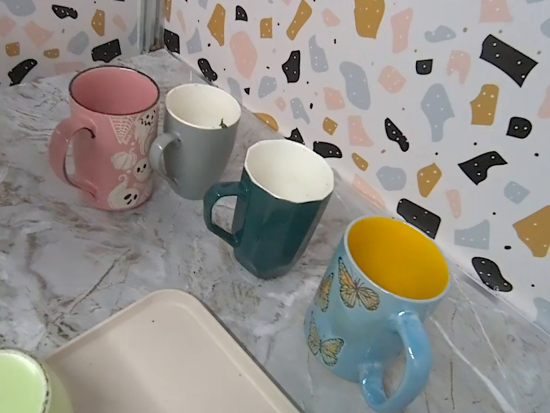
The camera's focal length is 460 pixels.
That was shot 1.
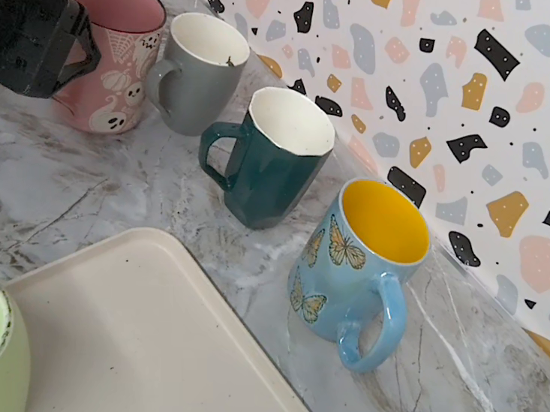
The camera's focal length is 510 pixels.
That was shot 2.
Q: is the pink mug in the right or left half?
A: left
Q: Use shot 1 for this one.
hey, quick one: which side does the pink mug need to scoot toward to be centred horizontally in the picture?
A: right
